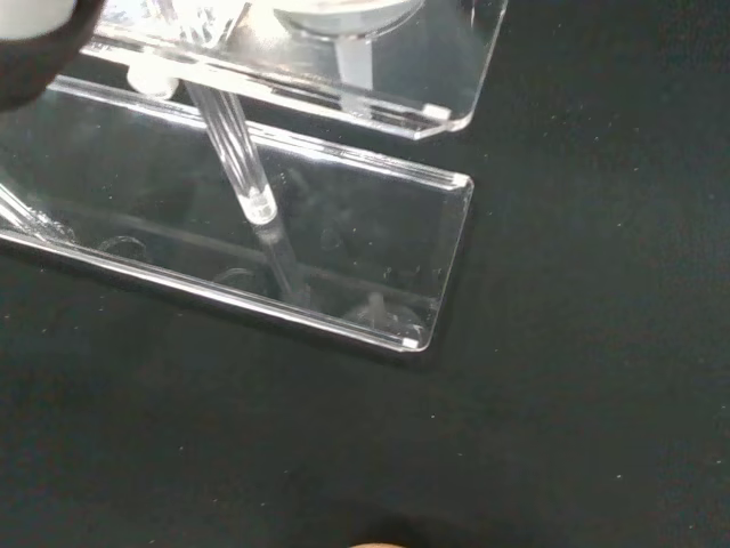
> Looking at this photo, what's the depth of pixel column 234, row 474?
(A) 31 cm
(B) 46 cm
A
> Estimate how far from the lens the stand seen at column 342, row 246 is.
(A) 35 cm
(B) 12 cm
(C) 20 cm
(D) 60 cm
A
> What's the camera depth reading for pixel column 440, row 232?
(A) 35 cm
(B) 60 cm
A
